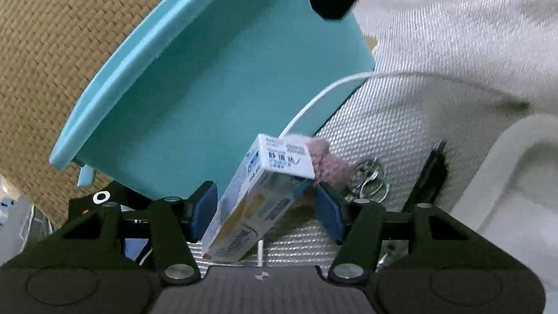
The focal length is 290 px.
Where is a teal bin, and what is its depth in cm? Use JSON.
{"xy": [228, 57], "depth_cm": 17.8}
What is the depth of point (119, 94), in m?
0.145
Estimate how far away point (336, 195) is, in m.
0.115
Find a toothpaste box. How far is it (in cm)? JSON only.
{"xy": [275, 171], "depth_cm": 13.5}
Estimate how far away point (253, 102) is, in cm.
20.0
